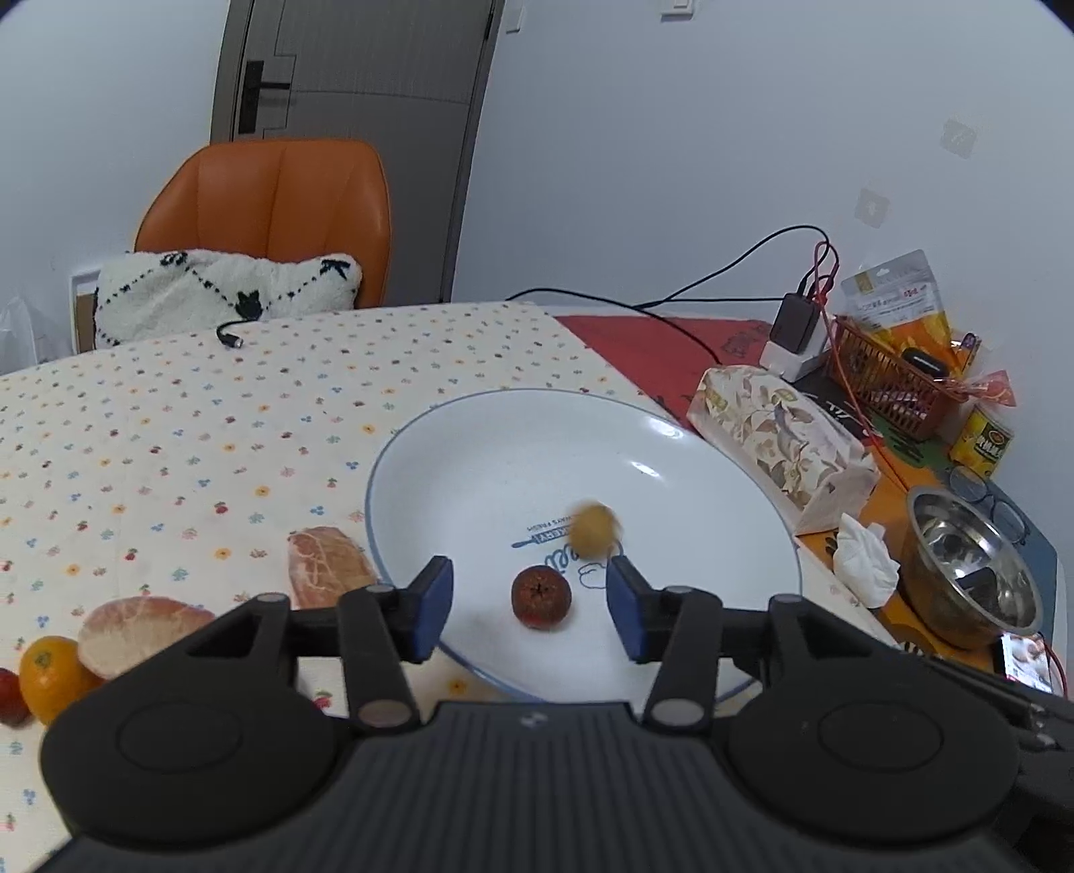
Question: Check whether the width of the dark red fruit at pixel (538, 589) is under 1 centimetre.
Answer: no

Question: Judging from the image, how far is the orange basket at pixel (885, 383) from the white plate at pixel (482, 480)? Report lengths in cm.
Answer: 54.4

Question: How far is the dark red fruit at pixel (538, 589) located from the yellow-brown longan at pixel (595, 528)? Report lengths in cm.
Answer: 5.0

